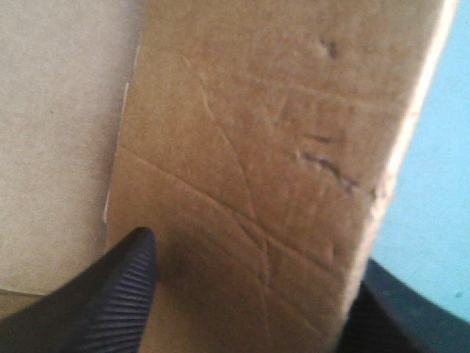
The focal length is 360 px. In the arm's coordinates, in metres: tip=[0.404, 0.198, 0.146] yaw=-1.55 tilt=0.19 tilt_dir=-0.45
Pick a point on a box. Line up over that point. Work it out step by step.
Box: at (279, 147)
Where the gripper would land: (238, 254)
Gap right in the image ~ 0.008 m
Gap up in the image ~ 0.041 m
Image right, in the arm's axes = (cos(yaw), sin(yaw)) = (cos(-1.55), sin(-1.55)) = (0.021, -1.000)
Image up, in the arm's axes = (-sin(yaw), cos(yaw)) = (1.000, 0.021)
Move = gap right * image right + gap up * image up = 0.008 * (0.021, -1.000) + 0.041 * (1.000, 0.021) = (0.041, -0.007) m
New position = tip + move = (0.404, 0.198) + (0.041, -0.007) = (0.445, 0.191) m
Distance to move = sqrt(0.041**2 + (-0.007)**2) = 0.042 m
Lined up before the move (within 0.02 m)? 0.042 >= 0.02, so no
